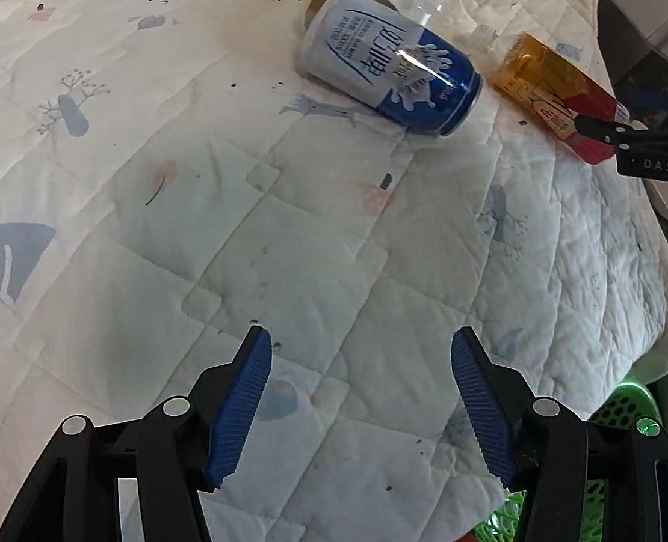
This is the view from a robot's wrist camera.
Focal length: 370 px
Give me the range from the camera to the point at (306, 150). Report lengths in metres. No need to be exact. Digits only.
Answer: 0.21
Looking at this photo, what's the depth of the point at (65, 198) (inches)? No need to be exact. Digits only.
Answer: 6
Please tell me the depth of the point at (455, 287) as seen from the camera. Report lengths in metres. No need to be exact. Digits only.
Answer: 0.22
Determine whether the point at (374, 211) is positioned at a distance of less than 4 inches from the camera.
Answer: nope
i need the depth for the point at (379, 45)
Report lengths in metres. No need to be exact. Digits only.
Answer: 0.19
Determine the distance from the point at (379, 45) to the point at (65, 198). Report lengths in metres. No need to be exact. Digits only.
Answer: 0.20
